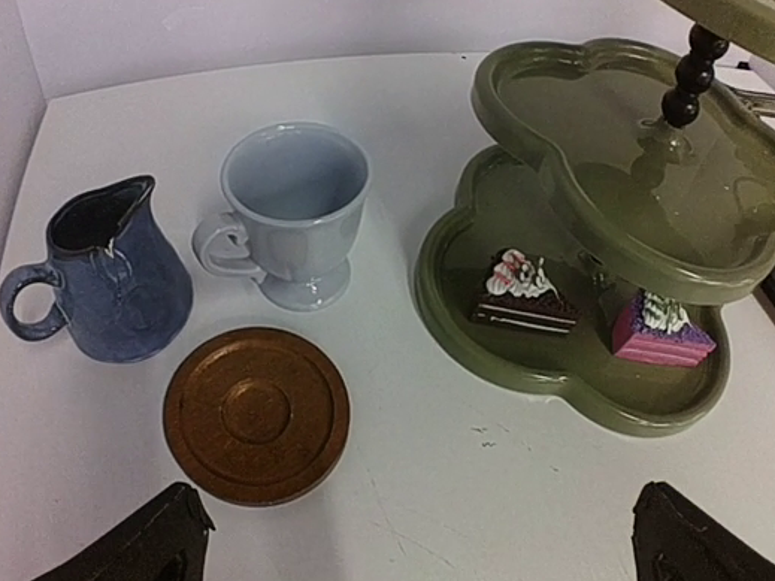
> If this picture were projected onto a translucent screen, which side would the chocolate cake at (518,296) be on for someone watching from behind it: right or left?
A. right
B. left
B.
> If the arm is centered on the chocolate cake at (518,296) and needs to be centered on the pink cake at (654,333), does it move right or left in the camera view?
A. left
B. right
B.
